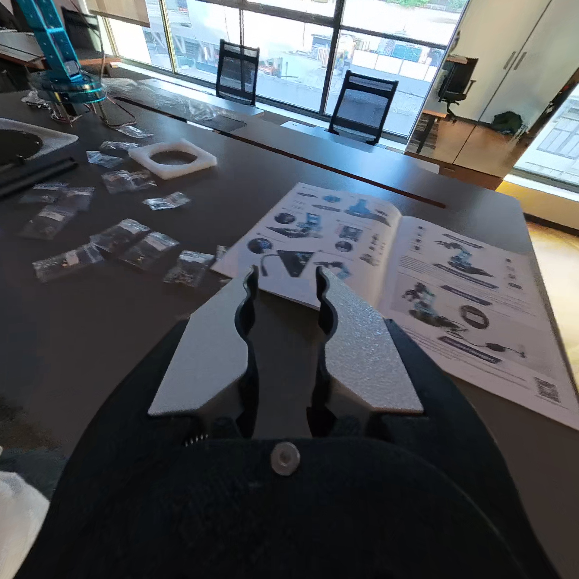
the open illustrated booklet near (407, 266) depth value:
34.7 cm
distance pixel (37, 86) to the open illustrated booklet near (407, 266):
76.2 cm
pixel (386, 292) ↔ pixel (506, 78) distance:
285.2 cm
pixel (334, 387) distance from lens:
6.9 cm
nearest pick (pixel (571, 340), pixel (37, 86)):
pixel (37, 86)
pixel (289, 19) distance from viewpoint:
277.6 cm
